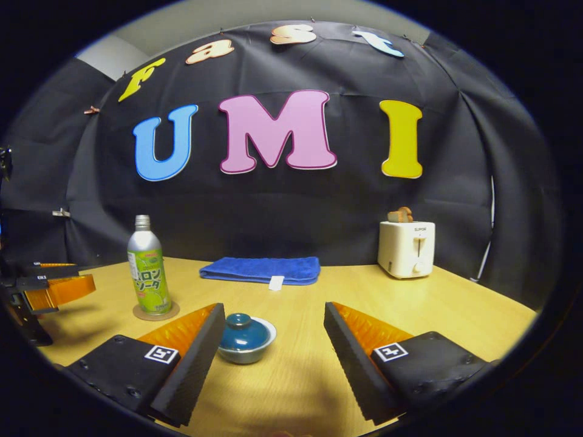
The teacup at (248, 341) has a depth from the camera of 158 millimetres.
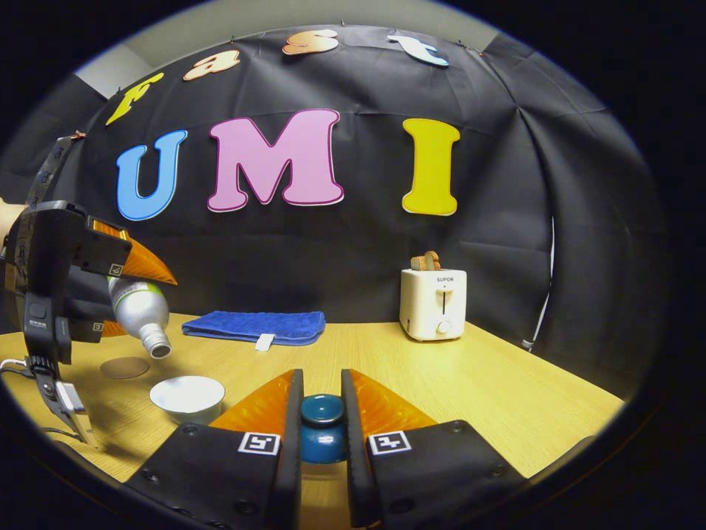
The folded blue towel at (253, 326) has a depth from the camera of 531 millimetres.
